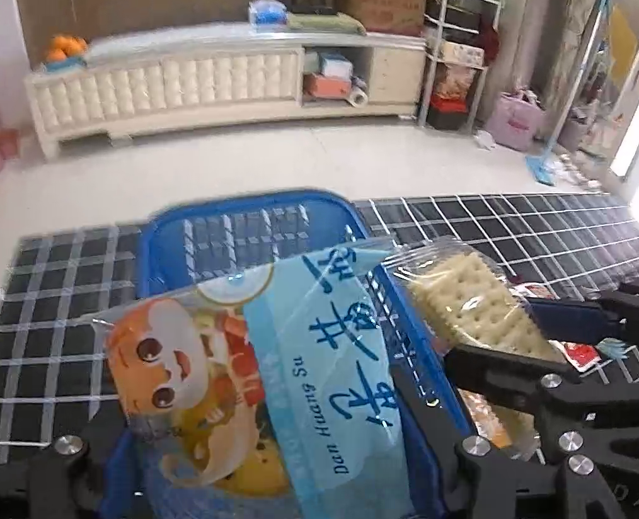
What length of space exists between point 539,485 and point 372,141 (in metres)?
1.621

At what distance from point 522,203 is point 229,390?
63.4cm

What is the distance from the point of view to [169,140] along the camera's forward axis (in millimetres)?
1448

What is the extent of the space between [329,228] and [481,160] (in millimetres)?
1521

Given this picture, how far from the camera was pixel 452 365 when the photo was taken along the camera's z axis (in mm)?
136

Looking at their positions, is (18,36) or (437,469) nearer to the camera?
(437,469)

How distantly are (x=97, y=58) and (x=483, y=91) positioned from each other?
1.740m

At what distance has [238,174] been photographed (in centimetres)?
131.7

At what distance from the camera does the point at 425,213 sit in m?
0.531

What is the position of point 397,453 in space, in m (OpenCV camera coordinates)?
(0.020, 0.047, 0.085)

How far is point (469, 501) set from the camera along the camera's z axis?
62mm

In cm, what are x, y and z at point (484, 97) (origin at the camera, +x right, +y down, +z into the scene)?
(85.1, -80.9, 170.7)

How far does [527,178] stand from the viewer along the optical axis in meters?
1.564

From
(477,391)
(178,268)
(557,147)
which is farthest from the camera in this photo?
(557,147)

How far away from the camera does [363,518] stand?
0.264 feet

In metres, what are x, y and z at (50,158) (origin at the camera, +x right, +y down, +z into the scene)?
(-1.139, -0.449, 1.327)

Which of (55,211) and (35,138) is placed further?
(35,138)

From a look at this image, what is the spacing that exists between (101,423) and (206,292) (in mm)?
43

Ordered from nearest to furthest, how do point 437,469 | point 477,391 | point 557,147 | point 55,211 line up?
point 437,469 → point 477,391 → point 55,211 → point 557,147

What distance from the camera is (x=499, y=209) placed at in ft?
1.860

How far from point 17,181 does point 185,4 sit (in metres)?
1.059

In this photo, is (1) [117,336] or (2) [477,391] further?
(2) [477,391]

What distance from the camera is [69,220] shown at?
3.546ft
